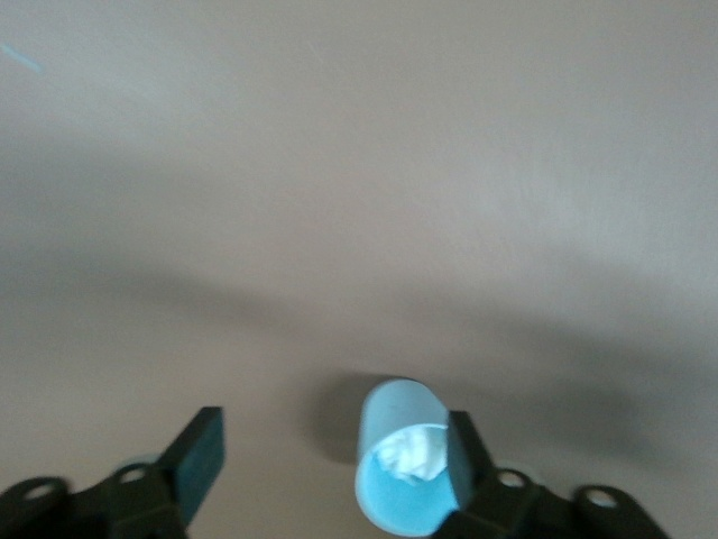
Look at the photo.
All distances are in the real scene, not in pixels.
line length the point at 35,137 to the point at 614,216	40.1 cm
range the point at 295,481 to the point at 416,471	10.9 cm
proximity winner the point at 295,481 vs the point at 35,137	the point at 35,137
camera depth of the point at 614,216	31.7 cm
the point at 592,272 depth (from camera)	32.5 cm
